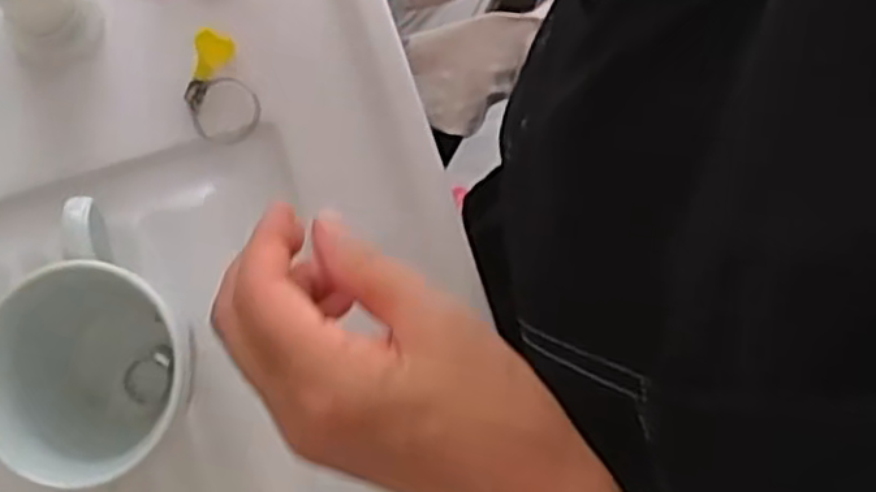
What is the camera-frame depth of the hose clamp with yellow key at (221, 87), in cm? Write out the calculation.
Edges: (197, 30), (236, 141)
Actual size across the line of sight ≈ 5.8 cm
Apparent size = √((236 - 197)² + (141 - 30)²) = 118 px
Focal length ≈ 880 px
Distance = focal length · actual size / apparent size = 880 · 5.8 / 118 = 43.3 cm
